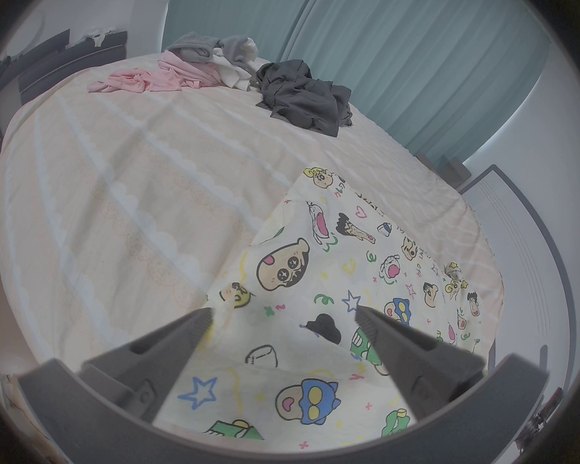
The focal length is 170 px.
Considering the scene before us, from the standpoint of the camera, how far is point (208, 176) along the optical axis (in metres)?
0.167

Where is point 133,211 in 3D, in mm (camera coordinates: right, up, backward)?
(-142, 18, -113)

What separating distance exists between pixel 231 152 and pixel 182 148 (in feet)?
0.211

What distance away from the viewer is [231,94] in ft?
1.006

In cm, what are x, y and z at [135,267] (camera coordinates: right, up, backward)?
(-11.9, -2.8, -9.6)

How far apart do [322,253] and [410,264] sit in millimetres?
195

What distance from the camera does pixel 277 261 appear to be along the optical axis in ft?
0.443

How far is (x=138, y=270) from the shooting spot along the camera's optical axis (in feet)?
0.315

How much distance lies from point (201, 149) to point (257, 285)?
0.599 feet

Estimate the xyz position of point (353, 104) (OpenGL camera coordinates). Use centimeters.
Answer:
(52.6, 101.9, -107.6)

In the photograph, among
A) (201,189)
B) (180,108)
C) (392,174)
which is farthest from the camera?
(392,174)

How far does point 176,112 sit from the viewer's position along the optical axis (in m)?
0.198

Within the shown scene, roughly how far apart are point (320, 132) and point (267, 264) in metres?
0.361

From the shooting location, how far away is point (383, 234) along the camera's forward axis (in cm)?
24.2

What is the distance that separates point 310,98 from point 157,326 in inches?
18.36

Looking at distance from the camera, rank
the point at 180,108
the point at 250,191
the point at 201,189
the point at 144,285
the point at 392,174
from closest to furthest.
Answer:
the point at 144,285
the point at 201,189
the point at 250,191
the point at 180,108
the point at 392,174

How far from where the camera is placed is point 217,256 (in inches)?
5.16

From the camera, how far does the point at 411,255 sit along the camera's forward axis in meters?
0.254

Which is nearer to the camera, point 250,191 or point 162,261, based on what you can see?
point 162,261

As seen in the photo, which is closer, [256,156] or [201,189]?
[201,189]

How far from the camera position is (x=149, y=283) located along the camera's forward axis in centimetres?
9.7

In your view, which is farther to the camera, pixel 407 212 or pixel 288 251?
pixel 407 212

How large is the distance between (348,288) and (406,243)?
17.6 centimetres
